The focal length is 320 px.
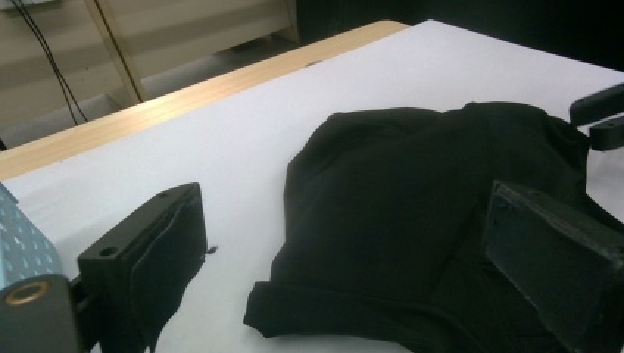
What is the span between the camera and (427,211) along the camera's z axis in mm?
203

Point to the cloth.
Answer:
(443,206)

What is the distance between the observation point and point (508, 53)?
469 mm

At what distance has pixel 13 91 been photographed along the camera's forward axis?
3.523 ft

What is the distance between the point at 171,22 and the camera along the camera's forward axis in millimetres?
1324

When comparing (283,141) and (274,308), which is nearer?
(274,308)

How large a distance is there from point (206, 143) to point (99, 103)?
1.452 m

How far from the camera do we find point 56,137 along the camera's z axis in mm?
382

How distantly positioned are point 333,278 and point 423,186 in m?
0.085

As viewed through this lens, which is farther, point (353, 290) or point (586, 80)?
point (586, 80)

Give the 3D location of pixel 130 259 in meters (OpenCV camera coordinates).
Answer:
(-0.036, 0.016, 0.063)

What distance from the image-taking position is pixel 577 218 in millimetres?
69

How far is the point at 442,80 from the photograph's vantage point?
41.5 cm

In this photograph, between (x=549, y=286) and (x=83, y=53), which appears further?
(x=83, y=53)

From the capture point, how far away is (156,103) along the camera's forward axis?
43.1 cm

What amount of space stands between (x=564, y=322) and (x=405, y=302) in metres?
0.116

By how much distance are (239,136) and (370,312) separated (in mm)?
228

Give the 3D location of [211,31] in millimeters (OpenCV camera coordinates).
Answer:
(-465, -667, 1459)
